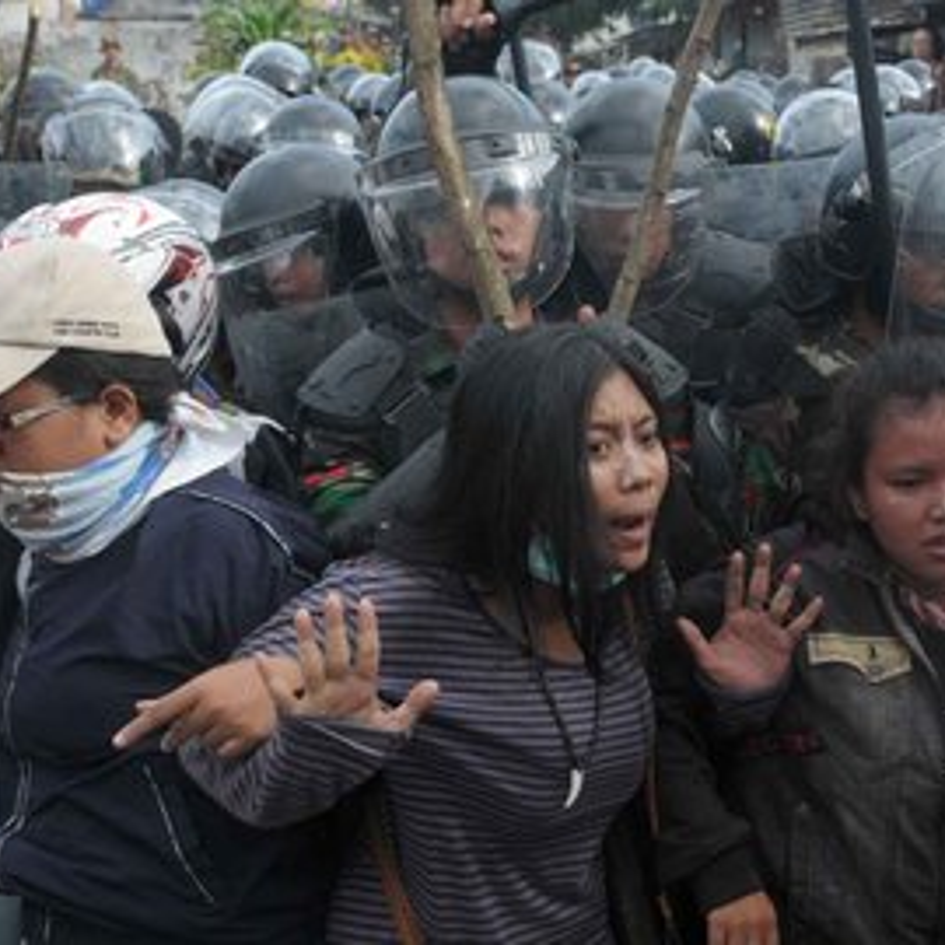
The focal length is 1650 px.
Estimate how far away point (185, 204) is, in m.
4.637
